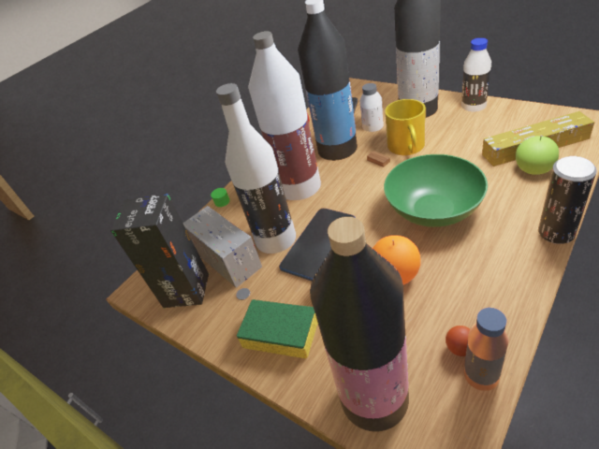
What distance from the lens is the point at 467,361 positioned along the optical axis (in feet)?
1.807

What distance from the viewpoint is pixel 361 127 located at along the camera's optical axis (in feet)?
3.392

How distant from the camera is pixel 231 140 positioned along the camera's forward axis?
0.666m

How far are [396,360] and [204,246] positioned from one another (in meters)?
0.404

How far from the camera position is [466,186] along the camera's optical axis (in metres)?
0.799

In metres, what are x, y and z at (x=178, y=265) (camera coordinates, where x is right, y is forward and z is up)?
(-0.182, 0.681, -0.061)

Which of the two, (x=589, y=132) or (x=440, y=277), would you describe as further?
(x=589, y=132)

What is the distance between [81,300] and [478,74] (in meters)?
1.776

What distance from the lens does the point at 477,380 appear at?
55.3 centimetres

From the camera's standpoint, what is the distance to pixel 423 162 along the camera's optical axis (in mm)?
832

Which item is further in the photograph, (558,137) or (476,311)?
(558,137)

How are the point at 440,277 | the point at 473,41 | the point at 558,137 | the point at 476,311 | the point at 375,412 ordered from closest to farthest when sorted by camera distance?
the point at 375,412 < the point at 476,311 < the point at 440,277 < the point at 558,137 < the point at 473,41

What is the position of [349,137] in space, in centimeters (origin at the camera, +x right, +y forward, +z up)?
(10.4, 93.6, 17.9)

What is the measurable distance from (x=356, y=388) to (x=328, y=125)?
56.4cm

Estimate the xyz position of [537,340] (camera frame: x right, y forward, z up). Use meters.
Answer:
(0.315, 0.598, -0.154)

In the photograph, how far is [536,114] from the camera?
37.21 inches

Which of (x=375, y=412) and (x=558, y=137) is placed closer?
(x=375, y=412)

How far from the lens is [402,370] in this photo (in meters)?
0.488

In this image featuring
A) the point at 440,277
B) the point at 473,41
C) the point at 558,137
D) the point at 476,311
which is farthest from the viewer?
the point at 473,41

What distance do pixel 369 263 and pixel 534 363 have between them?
49.91 inches

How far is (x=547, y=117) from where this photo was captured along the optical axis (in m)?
0.932

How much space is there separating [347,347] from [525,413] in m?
1.140

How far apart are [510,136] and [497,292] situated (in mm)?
342
